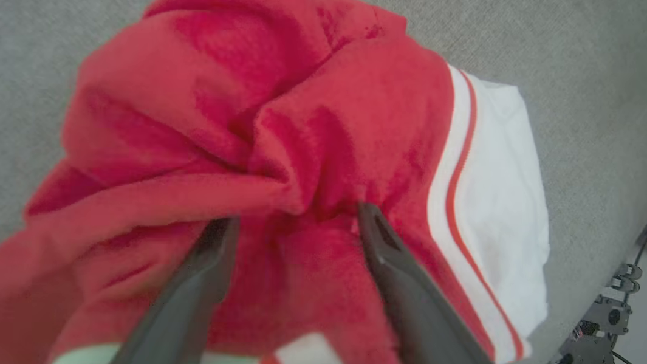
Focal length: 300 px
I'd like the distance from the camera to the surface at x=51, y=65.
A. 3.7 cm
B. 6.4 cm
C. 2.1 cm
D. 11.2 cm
D
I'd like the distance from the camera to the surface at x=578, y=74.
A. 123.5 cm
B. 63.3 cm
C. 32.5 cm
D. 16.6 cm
D
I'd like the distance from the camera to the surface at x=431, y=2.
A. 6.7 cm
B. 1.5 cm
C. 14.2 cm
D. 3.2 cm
C
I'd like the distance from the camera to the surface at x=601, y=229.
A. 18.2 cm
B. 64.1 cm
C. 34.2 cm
A
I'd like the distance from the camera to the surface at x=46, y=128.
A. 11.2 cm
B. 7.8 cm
A
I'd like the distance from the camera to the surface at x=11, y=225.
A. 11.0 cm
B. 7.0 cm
A
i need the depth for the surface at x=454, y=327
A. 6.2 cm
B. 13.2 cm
A
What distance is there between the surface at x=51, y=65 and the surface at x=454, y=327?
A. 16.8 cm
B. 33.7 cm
A
